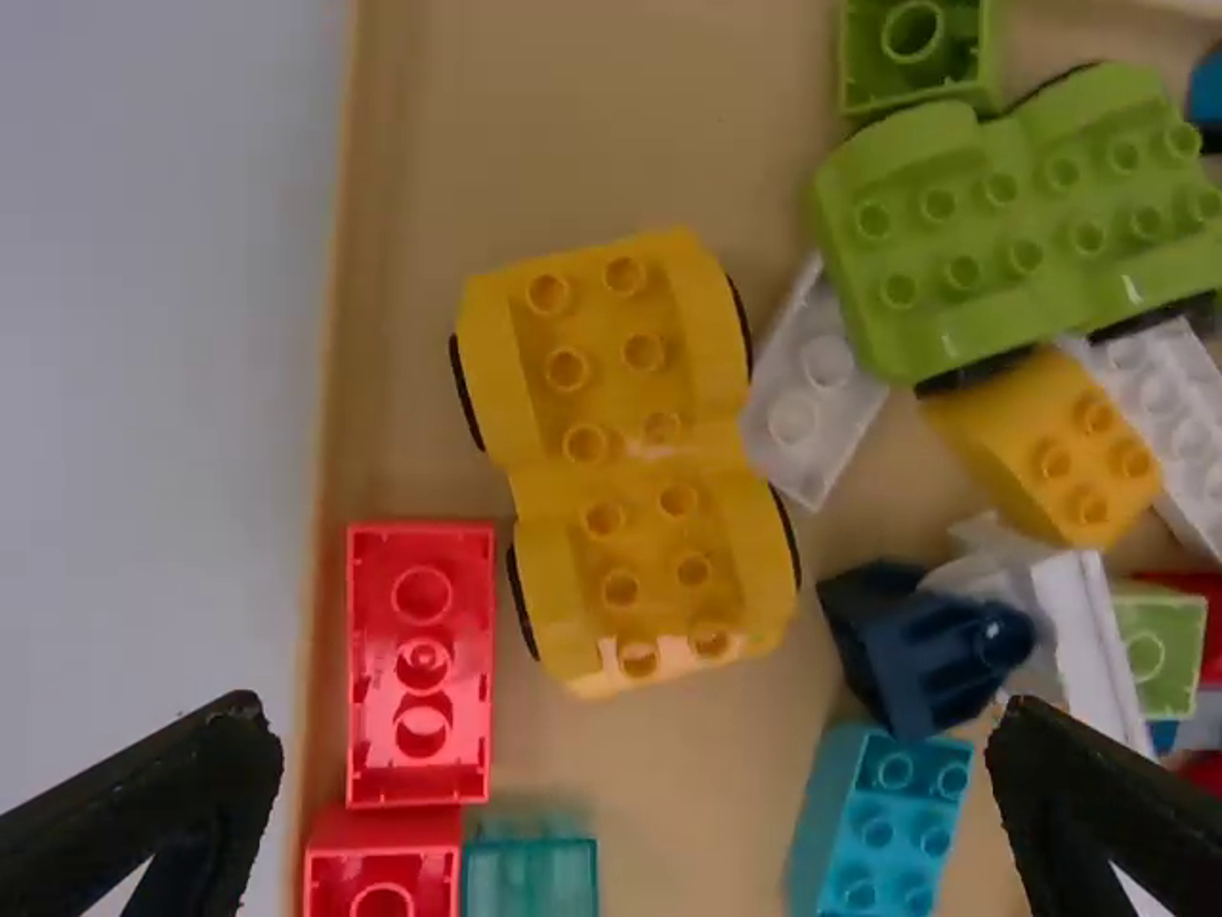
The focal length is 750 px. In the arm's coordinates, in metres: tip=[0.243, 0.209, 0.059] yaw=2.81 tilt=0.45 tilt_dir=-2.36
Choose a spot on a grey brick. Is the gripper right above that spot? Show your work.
Grey brick: pixel (812, 392)
Where the gripper would land: (568, 613)
Gap right in the image ≈ 0.061 m
Gap up in the image ≈ 0.046 m
Image right, in the arm's axes = (cos(yaw), sin(yaw)) = (cos(2.81), sin(2.81)) = (-0.946, 0.326)
Image up, in the arm's axes = (-sin(yaw), cos(yaw)) = (-0.326, -0.946)
Move = gap right · image right + gap up · image up = 0.061 · (-0.946, 0.326) + 0.046 · (-0.326, -0.946) = (-0.073, -0.024) m
Target = tip + move = (0.243, 0.209) + (-0.073, -0.024) = (0.170, 0.185) m
Length of the move = √((-0.073)² + (-0.024)²) = 0.077 m
Lined up (within 0.02 m)? 0.077 ≥ 0.02, so no
